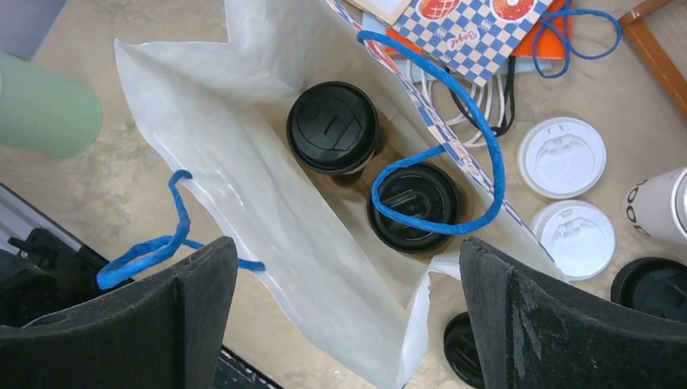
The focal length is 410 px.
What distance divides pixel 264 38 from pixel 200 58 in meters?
0.046

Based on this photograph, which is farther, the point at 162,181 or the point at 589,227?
the point at 162,181

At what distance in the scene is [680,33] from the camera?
0.447 m

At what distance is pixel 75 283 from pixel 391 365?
0.437 m

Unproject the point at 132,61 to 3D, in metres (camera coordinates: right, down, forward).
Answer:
(-0.130, -0.082, 0.254)

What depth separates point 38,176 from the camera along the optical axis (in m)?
0.566

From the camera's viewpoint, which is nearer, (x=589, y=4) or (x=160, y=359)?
(x=160, y=359)

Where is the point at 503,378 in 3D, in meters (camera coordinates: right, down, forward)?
(0.042, 0.048, 0.104)

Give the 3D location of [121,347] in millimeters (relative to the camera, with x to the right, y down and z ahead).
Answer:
(-41, 28, 75)

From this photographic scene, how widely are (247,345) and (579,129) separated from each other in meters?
0.457

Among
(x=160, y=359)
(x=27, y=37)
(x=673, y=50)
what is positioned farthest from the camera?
(x=27, y=37)

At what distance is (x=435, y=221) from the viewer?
0.369m

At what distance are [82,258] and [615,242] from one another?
651 mm

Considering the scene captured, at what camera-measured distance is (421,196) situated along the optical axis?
0.374 metres

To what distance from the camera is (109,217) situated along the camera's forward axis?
54.5 centimetres

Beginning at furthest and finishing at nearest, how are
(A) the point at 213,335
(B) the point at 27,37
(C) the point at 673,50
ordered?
(B) the point at 27,37
(C) the point at 673,50
(A) the point at 213,335

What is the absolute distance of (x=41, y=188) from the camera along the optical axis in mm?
564

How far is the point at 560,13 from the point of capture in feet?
1.442

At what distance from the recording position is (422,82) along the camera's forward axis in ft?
1.531

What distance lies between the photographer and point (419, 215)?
14.72 inches

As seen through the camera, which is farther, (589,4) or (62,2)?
(62,2)

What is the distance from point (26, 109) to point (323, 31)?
345 millimetres

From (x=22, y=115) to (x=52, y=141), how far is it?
0.056m
